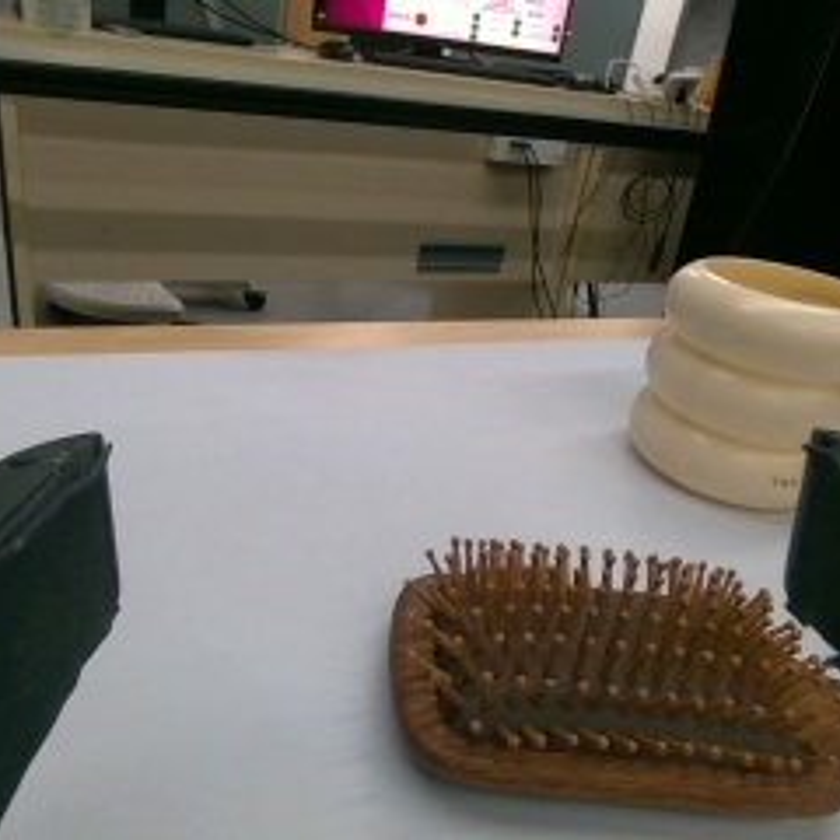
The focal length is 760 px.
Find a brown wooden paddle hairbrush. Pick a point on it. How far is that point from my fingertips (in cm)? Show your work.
Where the fingertips would meet: at (434, 470), depth ≈ 11.4 cm
Brown wooden paddle hairbrush: at (607, 701), depth ≈ 20.4 cm
Forward = object depth - fingertip depth = 20.4 - 11.4 = 9.0 cm
Right of the fingertips ≈ 5.4 cm
Down from the fingertips ≈ 6.8 cm
Distance = √(forward² + right² + down²) = √(9.0² + 5.4² + 6.8²) = 12.5 cm
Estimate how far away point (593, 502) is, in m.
0.349
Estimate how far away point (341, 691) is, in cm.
23.0
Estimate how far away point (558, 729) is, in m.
0.198
